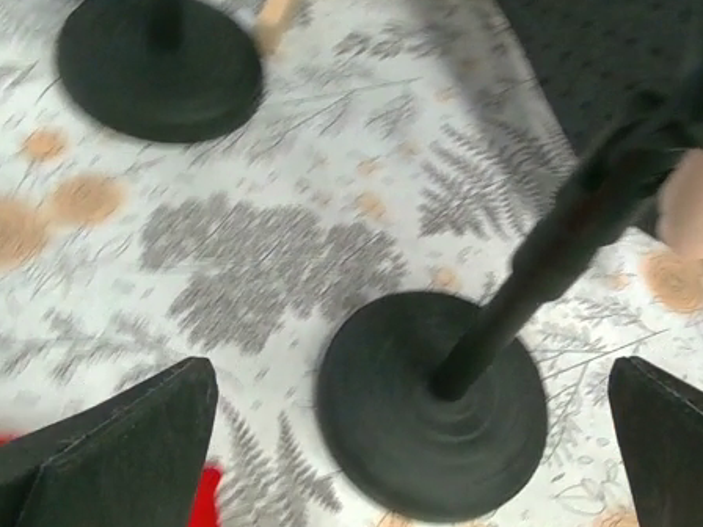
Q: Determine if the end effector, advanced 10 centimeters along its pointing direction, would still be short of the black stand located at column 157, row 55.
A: Yep.
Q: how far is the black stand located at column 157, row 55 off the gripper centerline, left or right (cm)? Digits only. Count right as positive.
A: -14.2
